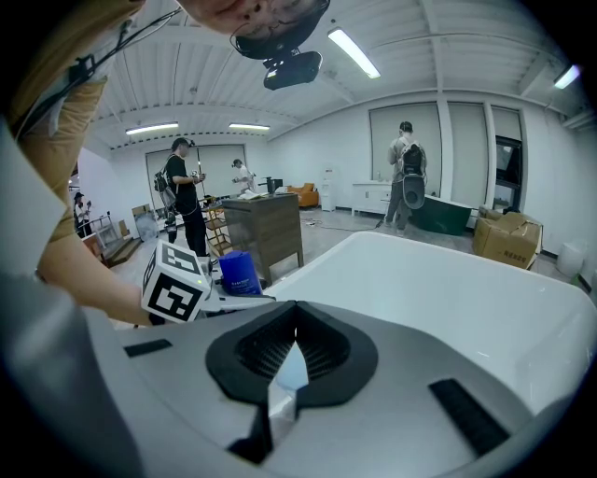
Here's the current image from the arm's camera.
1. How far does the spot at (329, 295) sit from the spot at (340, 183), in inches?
Around 137.0 in
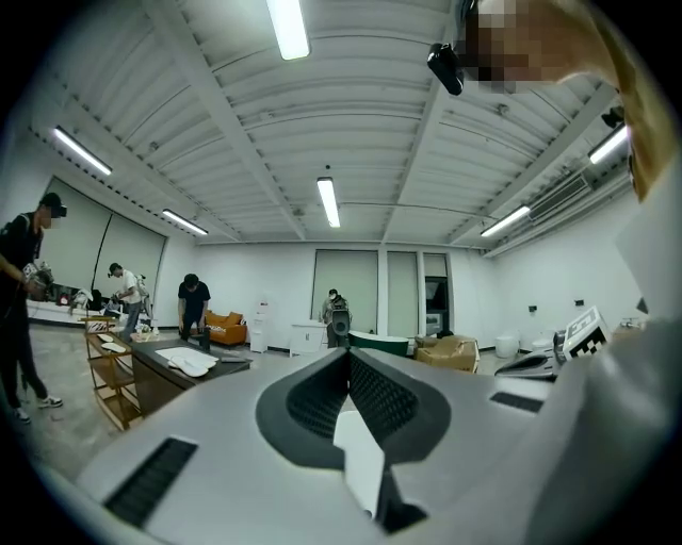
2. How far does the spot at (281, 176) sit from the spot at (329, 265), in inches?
Around 87.5 in
